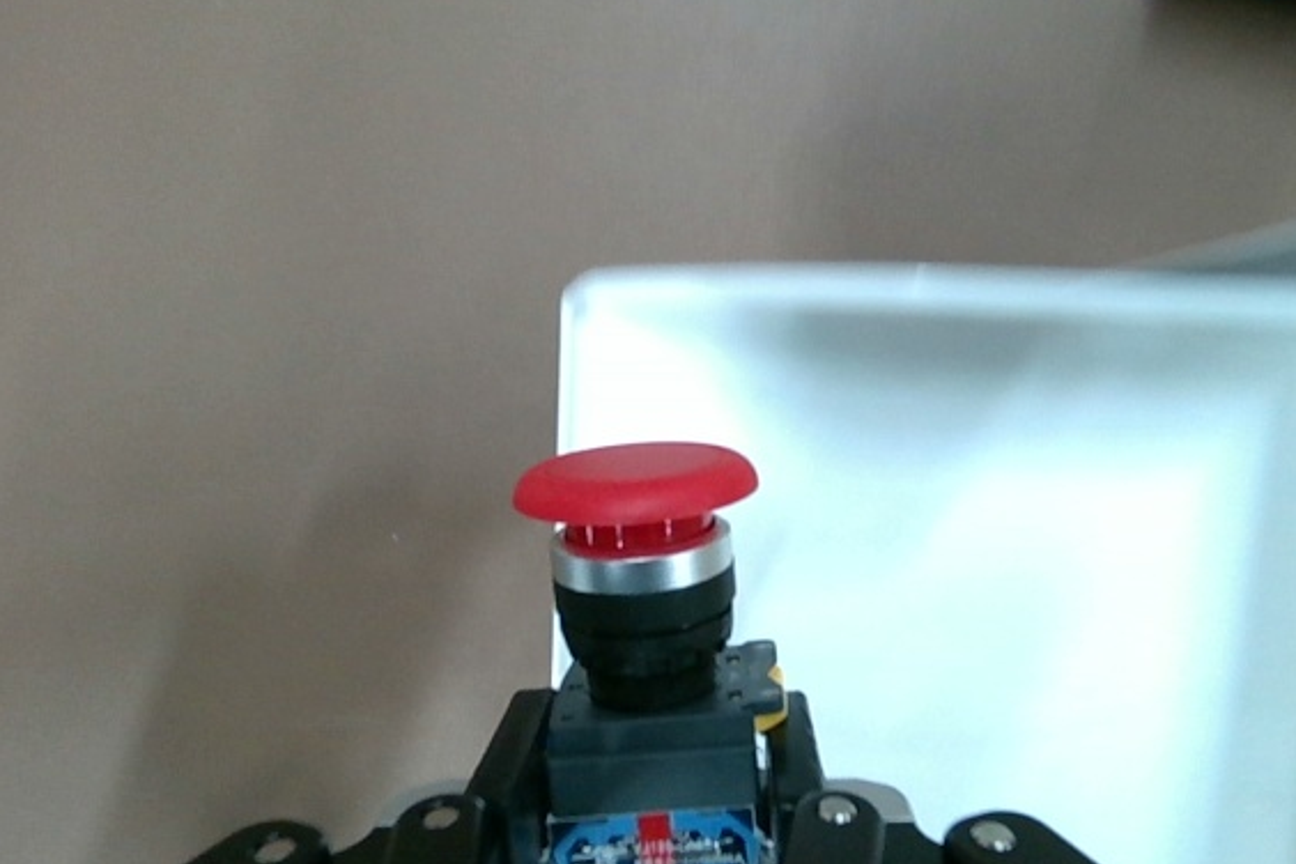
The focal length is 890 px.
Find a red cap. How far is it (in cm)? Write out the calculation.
Pixel: (635, 483)
Edges: (518, 509), (752, 489)
Span in pixels = √((752 − 518)² + (509 − 489)²) = 235 px
Actual span ≈ 3.8 cm
Depth = focal length × actual span / span in pixels = 890 × 3.8 / 235 = 14.4 cm
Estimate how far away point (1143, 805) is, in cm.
30.3
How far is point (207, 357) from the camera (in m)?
0.390
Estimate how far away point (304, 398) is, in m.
0.389
